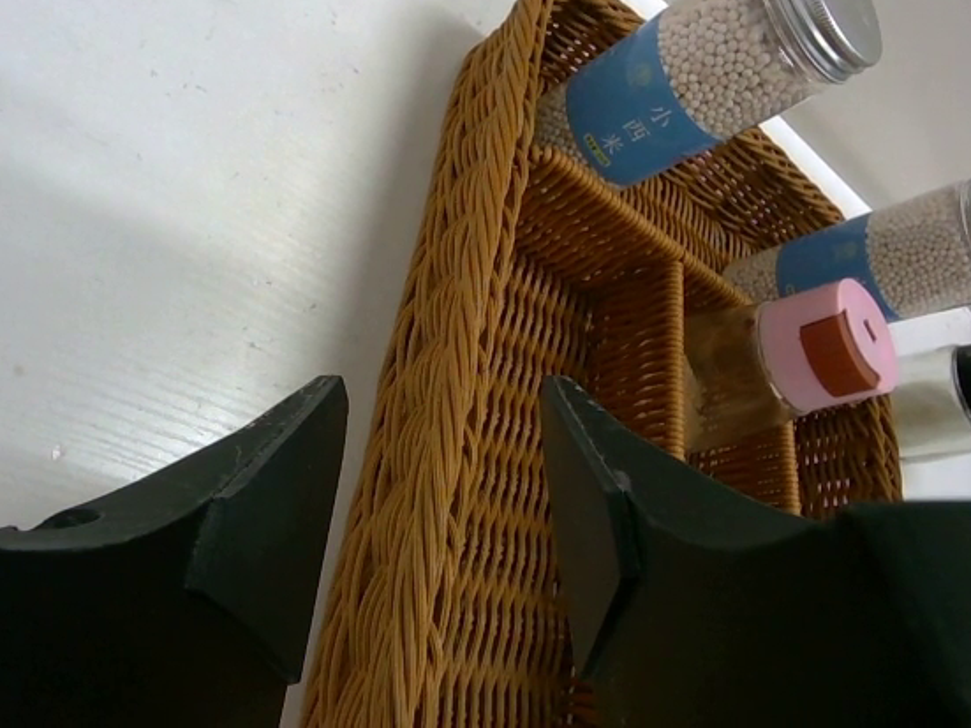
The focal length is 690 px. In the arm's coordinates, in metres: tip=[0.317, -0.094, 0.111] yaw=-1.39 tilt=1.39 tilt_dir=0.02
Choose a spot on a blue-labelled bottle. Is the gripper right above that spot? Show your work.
Blue-labelled bottle: at (783, 27)
Going straight down, the gripper lands at: (252, 473)
Gap right in the image ≈ 0.105 m
Gap up in the image ≈ 0.138 m
Image right, in the arm's axes = (cos(yaw), sin(yaw)) = (cos(-1.39), sin(-1.39)) = (0.180, -0.984)
Image up, in the arm's axes = (-sin(yaw), cos(yaw)) = (0.984, 0.180)
Move = gap right * image right + gap up * image up = 0.105 * (0.180, -0.984) + 0.138 * (0.984, 0.180) = (0.155, -0.078) m
Goal = tip + move = (0.317, -0.094) + (0.155, -0.078) = (0.472, -0.172) m
Distance to move = sqrt(0.155^2 + (-0.078)^2) = 0.174 m
Lined up (within 0.02 m)? 0.174 >= 0.02, so no
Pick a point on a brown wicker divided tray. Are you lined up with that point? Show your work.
Brown wicker divided tray: at (543, 270)
Going straight down, the gripper lands at: (252, 473)
Gap right in the image ≈ 0.123 m
Gap up in the image ≈ 0.110 m
Image right, in the arm's axes = (cos(yaw), sin(yaw)) = (cos(-1.39), sin(-1.39)) = (0.180, -0.984)
Image up, in the arm's axes = (-sin(yaw), cos(yaw)) = (0.984, 0.180)
Move = gap right * image right + gap up * image up = 0.123 * (0.180, -0.984) + 0.110 * (0.984, 0.180) = (0.130, -0.101) m
Goal = tip + move = (0.317, -0.094) + (0.130, -0.101) = (0.447, -0.195) m
Distance to move = sqrt(0.130^2 + (-0.101)^2) = 0.165 m
Lined up (within 0.02 m)? 0.165 >= 0.02, so no
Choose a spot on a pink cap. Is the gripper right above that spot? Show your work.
Pink cap: at (825, 344)
Going straight down, the gripper lands at: (252, 473)
Gap right in the image ≈ 0.168 m
Gap up in the image ≈ 0.051 m
Image right, in the arm's axes = (cos(yaw), sin(yaw)) = (cos(-1.39), sin(-1.39)) = (0.180, -0.984)
Image up, in the arm's axes = (-sin(yaw), cos(yaw)) = (0.984, 0.180)
Move = gap right * image right + gap up * image up = 0.168 * (0.180, -0.984) + 0.051 * (0.984, 0.180) = (0.080, -0.156) m
Goal = tip + move = (0.317, -0.094) + (0.080, -0.156) = (0.397, -0.250) m
Distance to move = sqrt(0.080^2 + (-0.156)^2) = 0.175 m
Lined up (within 0.02 m)? 0.175 >= 0.02, so no
